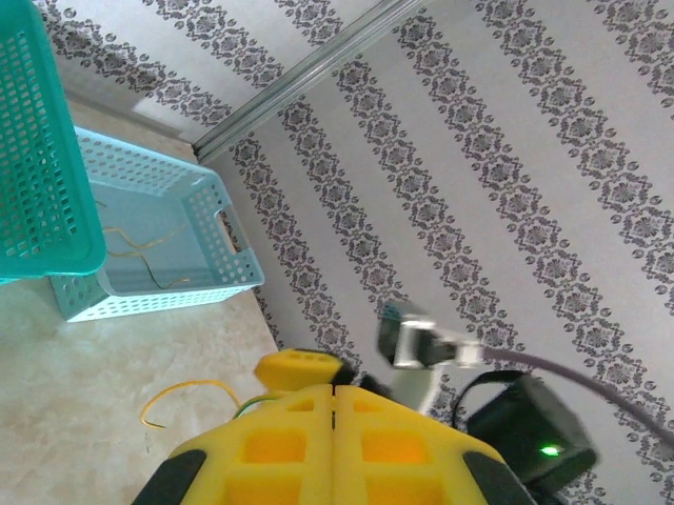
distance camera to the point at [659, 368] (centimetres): 60
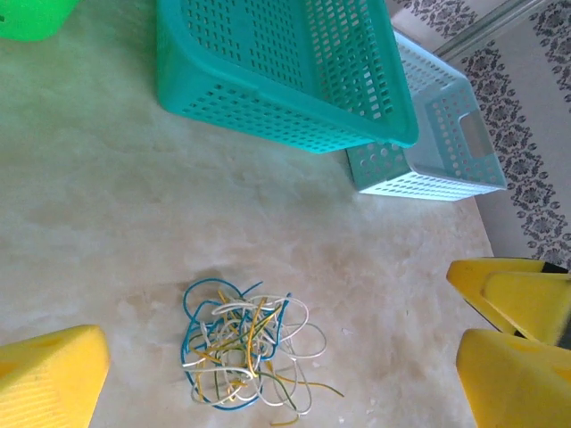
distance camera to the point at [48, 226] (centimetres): 22
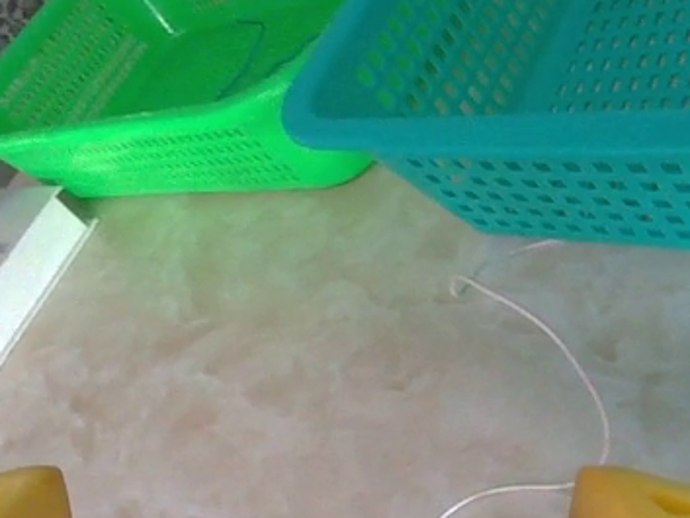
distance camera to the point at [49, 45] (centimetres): 60
